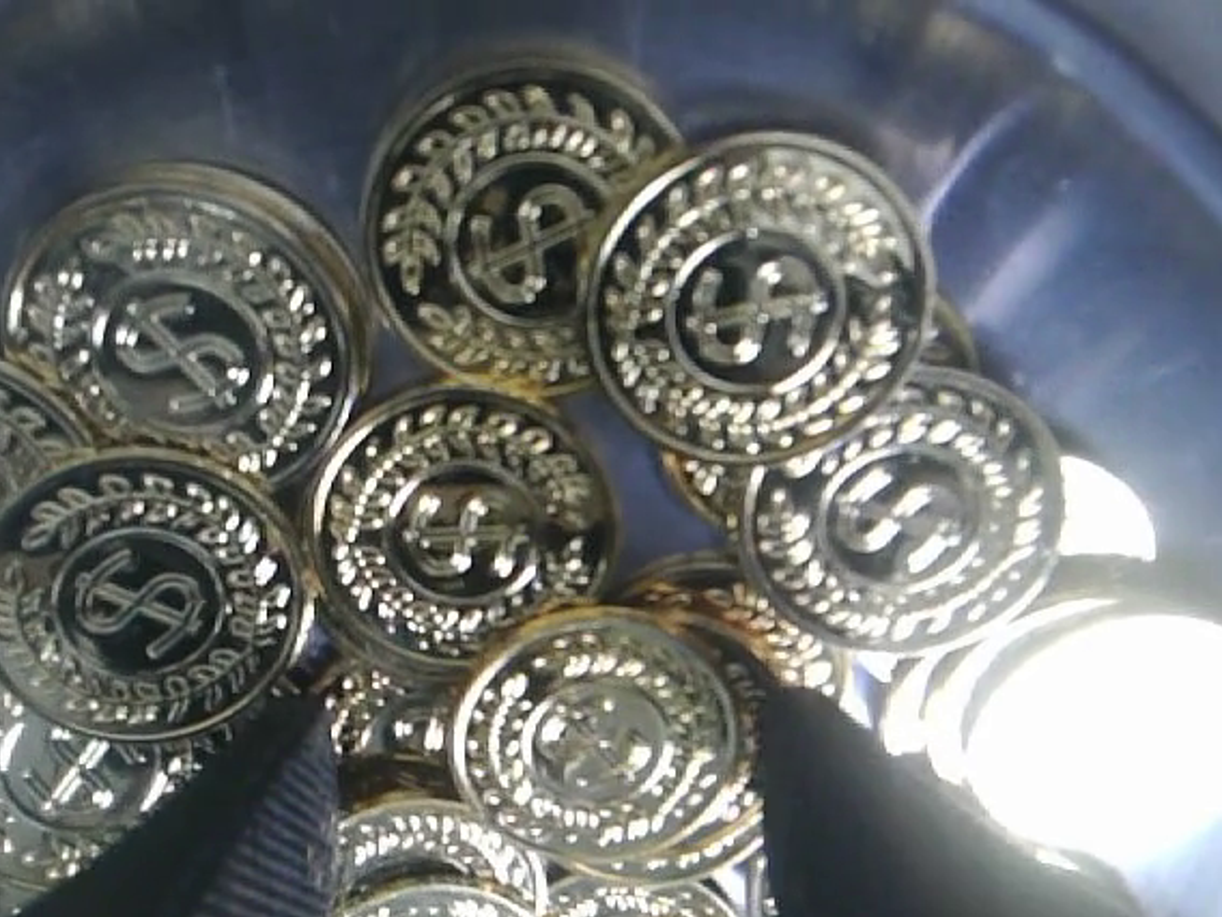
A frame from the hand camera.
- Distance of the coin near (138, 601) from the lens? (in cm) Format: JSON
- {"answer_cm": 11.6}
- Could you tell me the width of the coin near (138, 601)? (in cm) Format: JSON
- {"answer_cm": 3.6}
